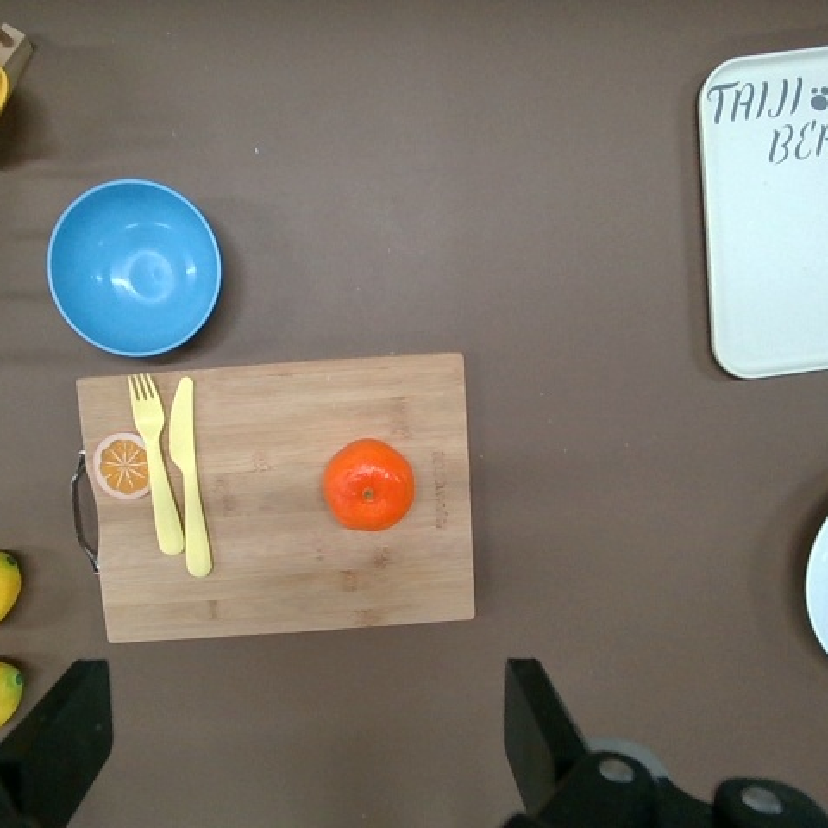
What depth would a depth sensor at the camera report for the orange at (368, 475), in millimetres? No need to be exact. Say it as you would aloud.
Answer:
Five hundred eighteen millimetres
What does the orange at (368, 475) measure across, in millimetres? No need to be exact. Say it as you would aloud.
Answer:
Seventy-one millimetres
